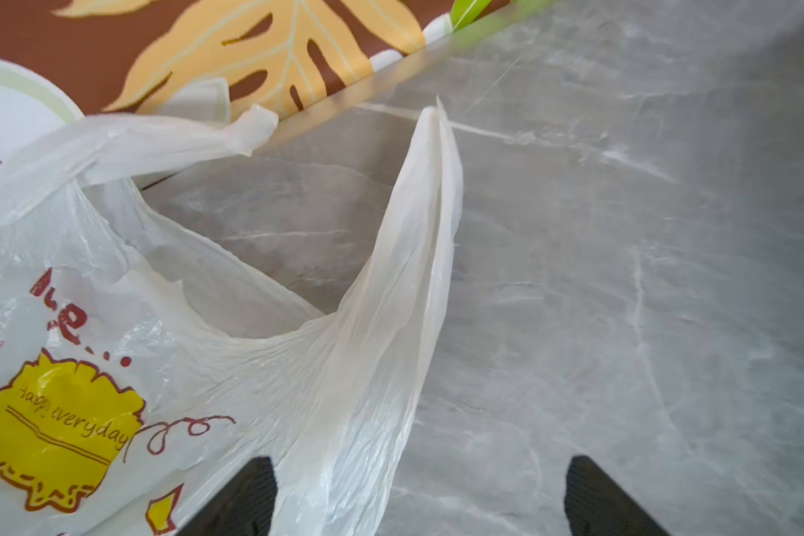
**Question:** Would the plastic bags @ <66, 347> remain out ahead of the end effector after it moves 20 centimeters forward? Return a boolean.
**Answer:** false

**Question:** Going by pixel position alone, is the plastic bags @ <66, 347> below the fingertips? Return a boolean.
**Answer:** False.

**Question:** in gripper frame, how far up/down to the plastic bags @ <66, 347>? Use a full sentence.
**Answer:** For the arm to point straight at the plastic bags @ <66, 347>, its up/down shift in the tool frame is 1.9 inches down.

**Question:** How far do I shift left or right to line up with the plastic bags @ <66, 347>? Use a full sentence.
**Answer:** The lateral offset of the plastic bags @ <66, 347> from the gripper fingertips is 8.3 inches to the left.

